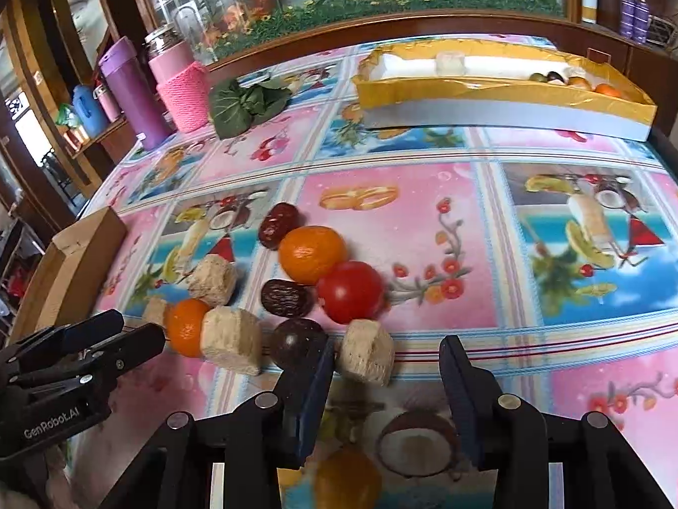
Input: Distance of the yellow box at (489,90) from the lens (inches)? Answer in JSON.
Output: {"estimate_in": 8.0}
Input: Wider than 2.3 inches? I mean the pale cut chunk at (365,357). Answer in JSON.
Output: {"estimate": false}
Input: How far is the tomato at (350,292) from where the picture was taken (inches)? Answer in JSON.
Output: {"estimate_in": 5.2}
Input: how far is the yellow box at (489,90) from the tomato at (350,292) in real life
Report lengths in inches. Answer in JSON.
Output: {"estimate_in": 7.5}
